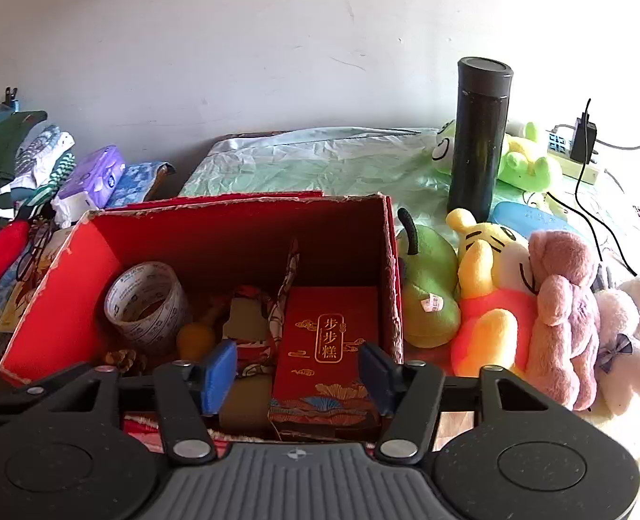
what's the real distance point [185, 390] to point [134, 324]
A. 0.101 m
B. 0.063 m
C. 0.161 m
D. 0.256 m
D
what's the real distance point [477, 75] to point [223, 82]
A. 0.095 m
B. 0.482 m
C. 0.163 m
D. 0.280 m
B
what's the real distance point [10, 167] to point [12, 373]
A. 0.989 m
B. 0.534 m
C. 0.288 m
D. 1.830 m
B
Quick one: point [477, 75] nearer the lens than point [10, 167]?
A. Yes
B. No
A
